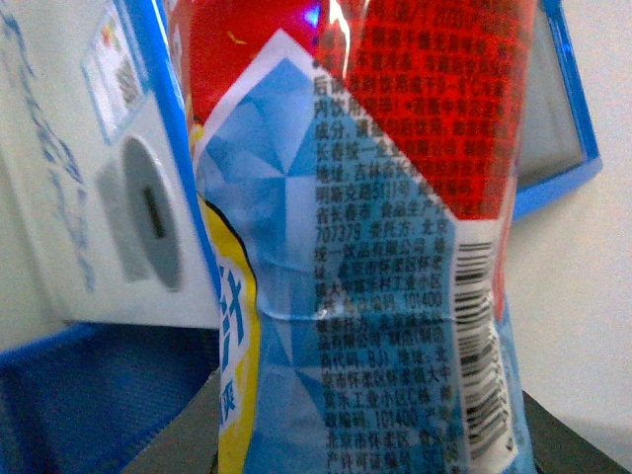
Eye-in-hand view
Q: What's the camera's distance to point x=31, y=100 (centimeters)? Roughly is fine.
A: 45 cm.
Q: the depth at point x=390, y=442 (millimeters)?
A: 59 mm.
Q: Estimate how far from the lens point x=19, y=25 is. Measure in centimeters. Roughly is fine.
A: 42 cm.
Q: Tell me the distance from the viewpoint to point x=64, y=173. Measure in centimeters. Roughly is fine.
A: 43 cm.
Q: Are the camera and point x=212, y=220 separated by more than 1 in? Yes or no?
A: Yes.
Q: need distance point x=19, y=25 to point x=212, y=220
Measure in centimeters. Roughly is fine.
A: 51 cm.
